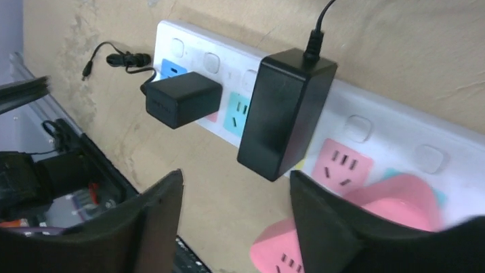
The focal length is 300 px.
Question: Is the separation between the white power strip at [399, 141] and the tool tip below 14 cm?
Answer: Yes

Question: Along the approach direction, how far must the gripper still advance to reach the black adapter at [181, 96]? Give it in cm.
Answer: Looking down the gripper's axis, the fingertips are behind the black adapter at [181, 96] by 7.3 cm.

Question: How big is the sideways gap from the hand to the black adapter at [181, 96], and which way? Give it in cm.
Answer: The TCP must translate sideways to align with the black adapter at [181, 96], by 3.9 cm left.

